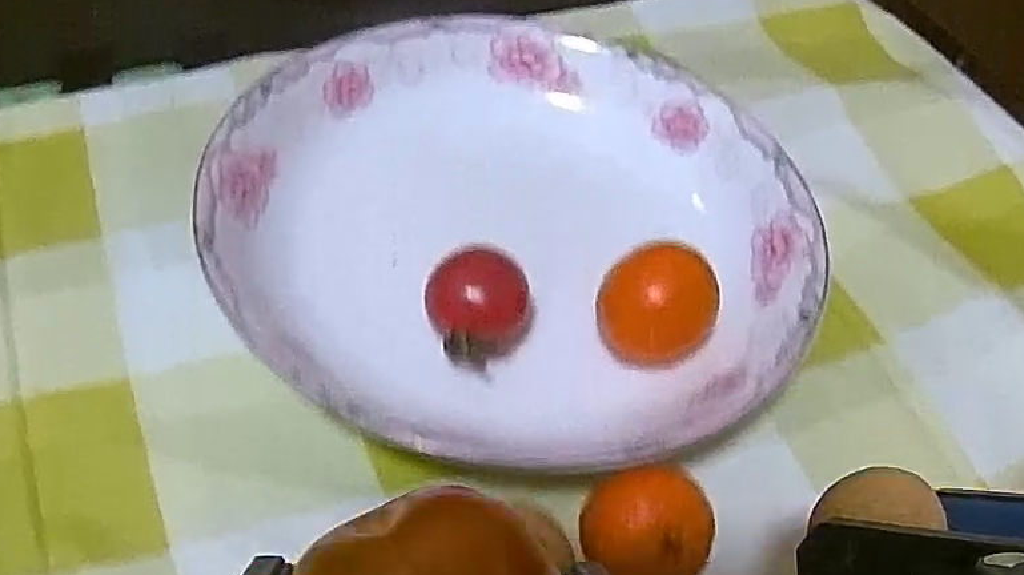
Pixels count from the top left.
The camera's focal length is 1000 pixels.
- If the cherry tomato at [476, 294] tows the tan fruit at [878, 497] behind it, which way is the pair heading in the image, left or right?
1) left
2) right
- 1)
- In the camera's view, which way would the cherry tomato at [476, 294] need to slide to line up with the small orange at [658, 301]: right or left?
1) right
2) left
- 1)
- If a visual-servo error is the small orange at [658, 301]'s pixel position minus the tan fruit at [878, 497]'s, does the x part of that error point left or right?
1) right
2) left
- 2)
